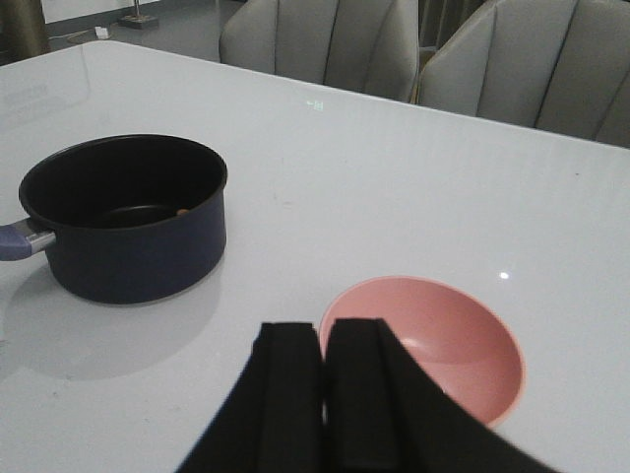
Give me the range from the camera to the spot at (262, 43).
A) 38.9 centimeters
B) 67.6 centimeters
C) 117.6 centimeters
C)
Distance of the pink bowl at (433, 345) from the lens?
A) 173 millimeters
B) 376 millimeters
B)
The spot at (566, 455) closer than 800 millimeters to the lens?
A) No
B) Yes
B)
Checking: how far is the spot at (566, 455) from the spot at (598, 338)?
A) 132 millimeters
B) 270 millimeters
A)
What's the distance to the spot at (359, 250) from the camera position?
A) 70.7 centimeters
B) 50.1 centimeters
B)
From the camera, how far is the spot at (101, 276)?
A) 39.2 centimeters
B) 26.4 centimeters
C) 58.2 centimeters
A)
